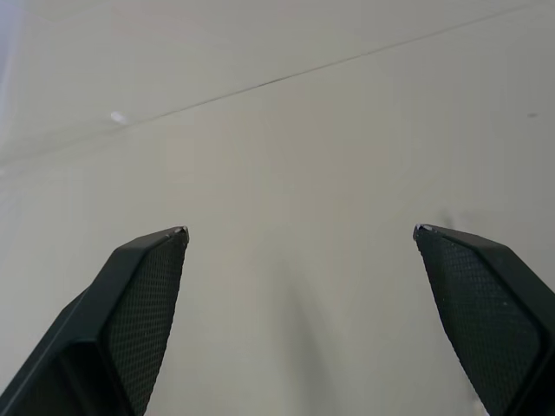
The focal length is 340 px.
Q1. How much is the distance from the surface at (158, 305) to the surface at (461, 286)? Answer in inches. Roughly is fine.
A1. 3 in

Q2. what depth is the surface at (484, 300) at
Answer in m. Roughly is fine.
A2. 0.07 m

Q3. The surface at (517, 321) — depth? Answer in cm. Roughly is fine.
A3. 6 cm

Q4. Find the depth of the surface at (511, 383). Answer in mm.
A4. 62 mm

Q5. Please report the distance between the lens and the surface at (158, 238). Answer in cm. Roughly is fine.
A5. 8 cm

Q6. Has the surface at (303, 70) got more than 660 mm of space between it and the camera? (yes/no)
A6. no

